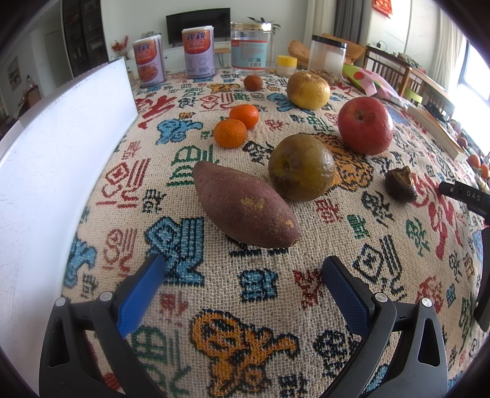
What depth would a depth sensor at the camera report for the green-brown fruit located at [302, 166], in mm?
114

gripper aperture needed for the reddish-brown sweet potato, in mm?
37

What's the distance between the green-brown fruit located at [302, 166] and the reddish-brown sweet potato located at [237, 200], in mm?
49

